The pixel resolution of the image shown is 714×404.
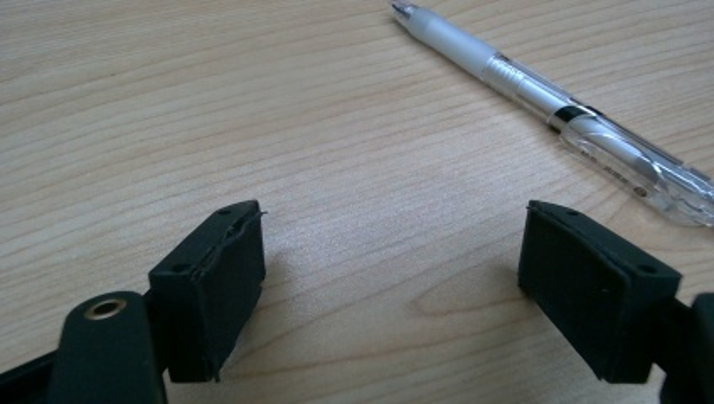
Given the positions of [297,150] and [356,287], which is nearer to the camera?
[356,287]

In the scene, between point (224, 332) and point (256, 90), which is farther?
point (256, 90)

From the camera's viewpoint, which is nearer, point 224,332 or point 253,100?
point 224,332

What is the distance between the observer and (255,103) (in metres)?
0.14

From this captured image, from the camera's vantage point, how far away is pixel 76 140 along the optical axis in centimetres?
12.9

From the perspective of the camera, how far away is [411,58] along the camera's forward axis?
0.15 meters

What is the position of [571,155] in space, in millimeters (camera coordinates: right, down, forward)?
(74, -16, 125)

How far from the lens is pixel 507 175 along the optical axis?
0.398 ft

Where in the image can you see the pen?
(556, 105)

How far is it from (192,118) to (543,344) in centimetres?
13.4

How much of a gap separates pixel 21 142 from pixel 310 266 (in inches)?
4.52

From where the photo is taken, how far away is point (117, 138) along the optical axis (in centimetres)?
12.9

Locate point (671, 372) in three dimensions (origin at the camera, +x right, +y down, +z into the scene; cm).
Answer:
(5.2, 2.8, 6.0)

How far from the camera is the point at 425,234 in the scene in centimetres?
11.1

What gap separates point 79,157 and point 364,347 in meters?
0.12

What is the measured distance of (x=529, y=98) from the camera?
0.424ft

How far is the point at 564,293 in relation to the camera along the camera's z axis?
0.08 meters

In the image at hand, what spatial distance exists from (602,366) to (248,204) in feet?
0.27
